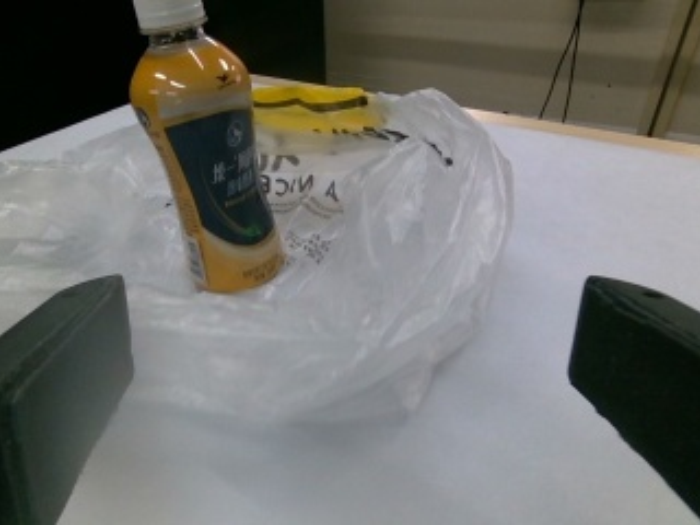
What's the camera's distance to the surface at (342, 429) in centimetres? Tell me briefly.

Roughly 21.5 centimetres.

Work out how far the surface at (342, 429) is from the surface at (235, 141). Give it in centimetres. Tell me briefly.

~14.8 centimetres

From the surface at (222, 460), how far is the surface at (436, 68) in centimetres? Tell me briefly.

Around 158.4 centimetres.

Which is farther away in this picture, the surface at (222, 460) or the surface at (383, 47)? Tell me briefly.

The surface at (383, 47), I'd say.

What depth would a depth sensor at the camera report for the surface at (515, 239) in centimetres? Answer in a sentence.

It's 31.6 centimetres away.

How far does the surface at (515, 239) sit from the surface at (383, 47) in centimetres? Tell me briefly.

roughly 149.8 centimetres

